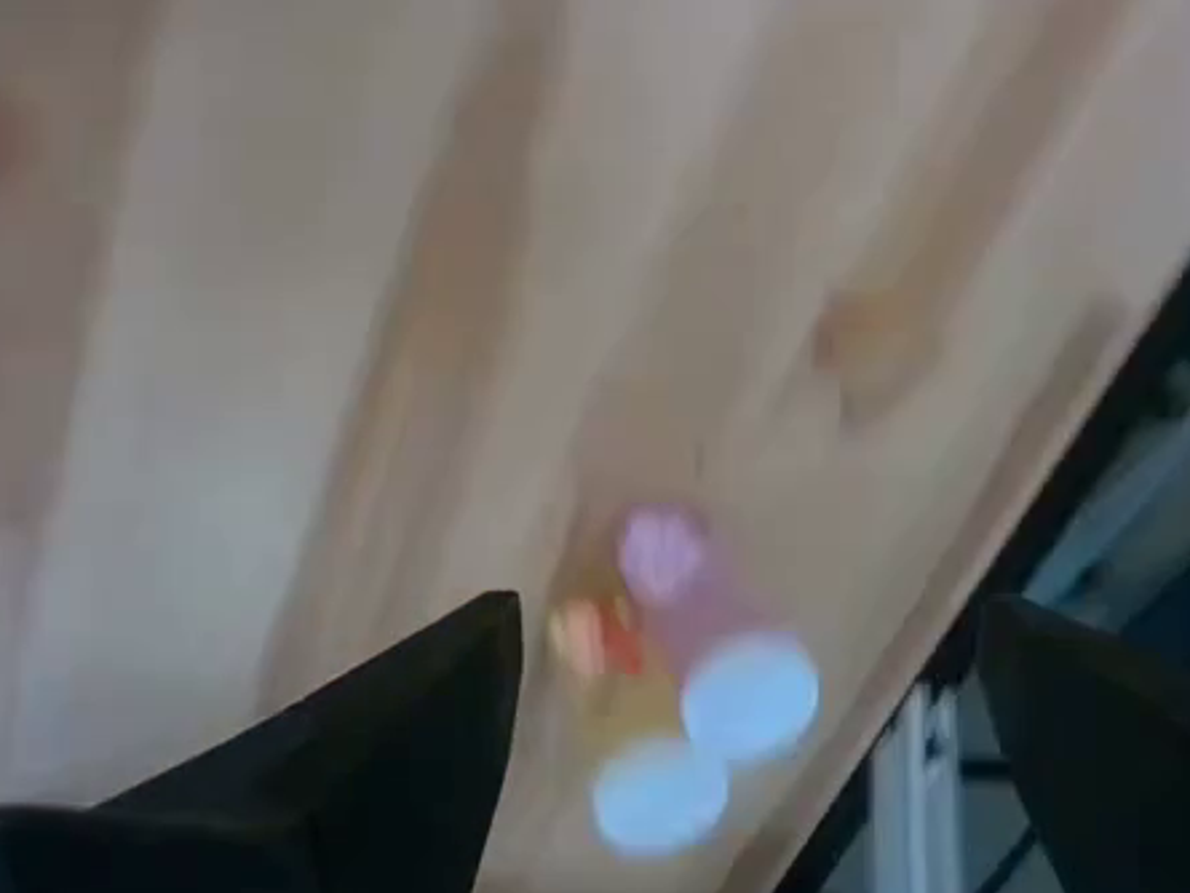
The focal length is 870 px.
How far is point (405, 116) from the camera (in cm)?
14.7
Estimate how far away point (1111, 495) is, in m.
0.257
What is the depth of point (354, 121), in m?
0.145
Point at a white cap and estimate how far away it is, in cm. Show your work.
Position in the image: (659, 790)
Opposite edges: (592, 796), (726, 796)
Apparent span = 726 − 592 = 134 px
True span ≈ 2.6 cm
Distance from the camera = focal length × true span ÷ apparent span = 870 × 2.6 ÷ 134 = 16.9 cm
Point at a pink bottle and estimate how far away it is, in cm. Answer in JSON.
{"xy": [742, 667], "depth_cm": 15.8}
